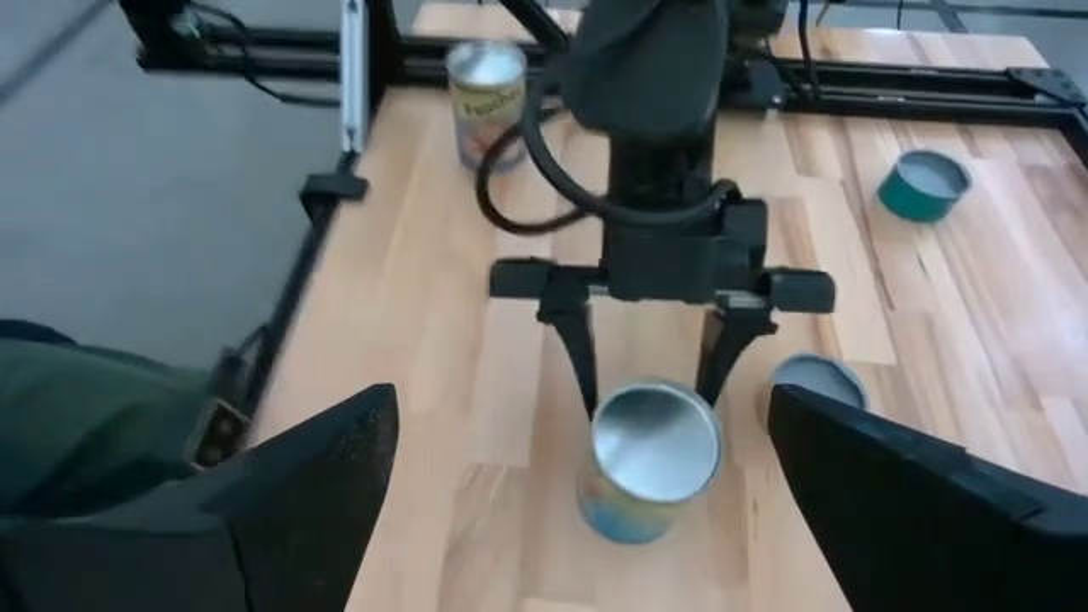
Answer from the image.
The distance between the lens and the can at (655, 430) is 28.4 cm.
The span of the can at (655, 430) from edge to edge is 5.9 cm.
